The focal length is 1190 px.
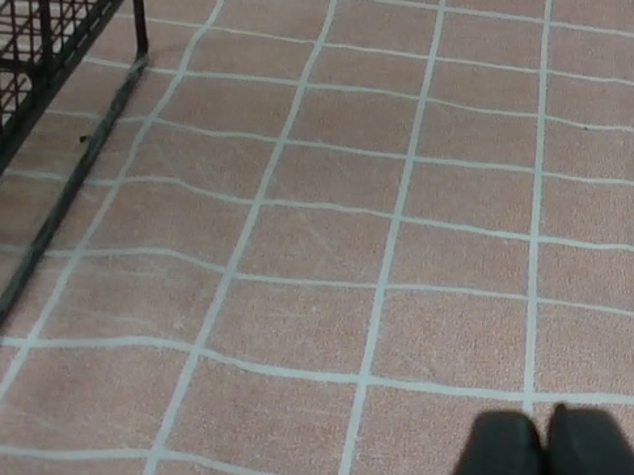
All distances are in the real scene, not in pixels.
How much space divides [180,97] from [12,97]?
65mm

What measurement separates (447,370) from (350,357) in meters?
0.03

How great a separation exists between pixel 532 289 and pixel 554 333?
2.1 cm

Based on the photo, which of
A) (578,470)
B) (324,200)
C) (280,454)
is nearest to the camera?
(578,470)

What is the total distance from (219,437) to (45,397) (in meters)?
0.05

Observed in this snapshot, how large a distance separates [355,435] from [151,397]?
58mm

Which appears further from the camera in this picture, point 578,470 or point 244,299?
point 244,299

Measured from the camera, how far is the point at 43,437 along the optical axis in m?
0.33

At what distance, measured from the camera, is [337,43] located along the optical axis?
20.10 inches

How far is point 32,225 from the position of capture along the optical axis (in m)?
0.40

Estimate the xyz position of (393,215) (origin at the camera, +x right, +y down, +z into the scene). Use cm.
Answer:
(2.6, -0.8, 41.6)

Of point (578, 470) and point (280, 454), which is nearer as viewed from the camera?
point (578, 470)

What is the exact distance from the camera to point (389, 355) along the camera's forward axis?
1.185 feet

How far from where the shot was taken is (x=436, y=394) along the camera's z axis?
34.8 centimetres

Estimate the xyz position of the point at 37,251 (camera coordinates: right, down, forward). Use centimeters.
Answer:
(-8.7, 0.4, 39.5)

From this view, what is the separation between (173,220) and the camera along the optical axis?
410 millimetres

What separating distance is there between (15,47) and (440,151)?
15.6cm

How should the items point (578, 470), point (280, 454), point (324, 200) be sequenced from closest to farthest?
point (578, 470), point (280, 454), point (324, 200)

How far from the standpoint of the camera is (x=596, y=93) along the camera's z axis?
488mm

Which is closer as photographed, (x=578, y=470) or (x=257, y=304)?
(x=578, y=470)

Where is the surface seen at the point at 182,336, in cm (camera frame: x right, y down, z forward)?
(-3.9, 2.9, 36.6)

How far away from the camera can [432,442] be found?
33.3cm

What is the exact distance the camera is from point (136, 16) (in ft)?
1.62
